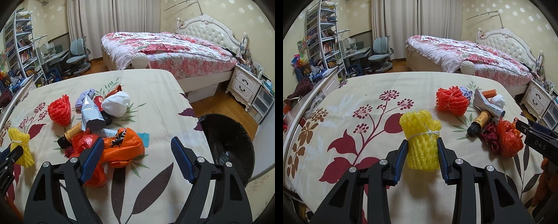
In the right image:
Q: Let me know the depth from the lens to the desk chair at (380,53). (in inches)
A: 78.9 inches
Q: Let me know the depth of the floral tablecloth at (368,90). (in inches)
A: 12.1 inches
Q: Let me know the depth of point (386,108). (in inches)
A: 9.4 inches
